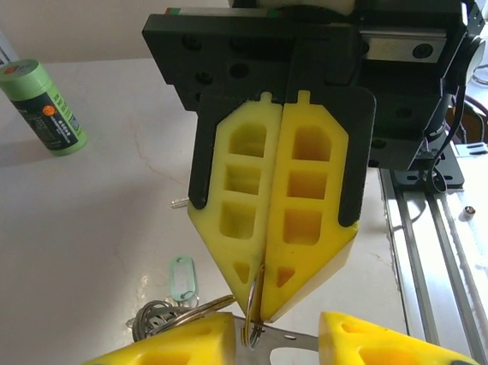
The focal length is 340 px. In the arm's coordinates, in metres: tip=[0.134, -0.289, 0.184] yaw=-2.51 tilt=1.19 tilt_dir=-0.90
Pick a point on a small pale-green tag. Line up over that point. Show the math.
Small pale-green tag: pixel (182, 277)
Spot straight below the gripper: (276, 329)
Gap right in the picture ≈ -0.101 m
Gap up in the picture ≈ 0.118 m
Picture right, in the arm's axes = (cos(yaw), sin(yaw)) = (cos(-2.51), sin(-2.51)) = (-0.807, -0.590)
Picture up, in the arm's axes = (-sin(yaw), cos(yaw)) = (0.590, -0.807)
Move = gap right × picture right + gap up × picture up = -0.101 × (-0.807, -0.590) + 0.118 × (0.590, -0.807) = (0.151, -0.036) m
New position = tip + move = (0.134, -0.289) + (0.151, -0.036) = (0.285, -0.325) m
Length of the move = √(0.151² + (-0.036)²) = 0.155 m
Lined up before moving (within 0.02 m)? 0.155 ≥ 0.02, so no
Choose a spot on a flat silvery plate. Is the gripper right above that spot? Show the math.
Flat silvery plate: pixel (279, 363)
Spot straight below the gripper: (276, 329)
Gap right in the picture ≈ -0.015 m
Gap up in the picture ≈ 0.043 m, after correcting for the viewing angle (in raw pixels, the point is below the landing spot)
Picture right, in the arm's axes = (cos(yaw), sin(yaw)) = (cos(-2.51), sin(-2.51)) = (-0.807, -0.590)
Picture up, in the arm's axes = (-sin(yaw), cos(yaw)) = (0.590, -0.807)
Move = gap right × picture right + gap up × picture up = -0.015 × (-0.807, -0.590) + 0.043 × (0.590, -0.807) = (0.037, -0.026) m
New position = tip + move = (0.134, -0.289) + (0.037, -0.026) = (0.171, -0.315) m
Length of the move = √(0.037² + (-0.026)²) = 0.045 m
Lined up (within 0.02 m)? 0.045 ≥ 0.02, so no
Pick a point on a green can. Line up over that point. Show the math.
Green can: pixel (44, 106)
Spot straight below the gripper: (276, 329)
Gap right in the picture ≈ -0.277 m
Gap up in the picture ≈ 0.307 m
Picture right, in the arm's axes = (cos(yaw), sin(yaw)) = (cos(-2.51), sin(-2.51)) = (-0.807, -0.590)
Picture up, in the arm's axes = (-sin(yaw), cos(yaw)) = (0.590, -0.807)
Move = gap right × picture right + gap up × picture up = -0.277 × (-0.807, -0.590) + 0.307 × (0.590, -0.807) = (0.405, -0.084) m
New position = tip + move = (0.134, -0.289) + (0.405, -0.084) = (0.539, -0.373) m
Length of the move = √(0.405² + (-0.084)²) = 0.414 m
Lined up before moving (within 0.02 m)? 0.414 ≥ 0.02, so no
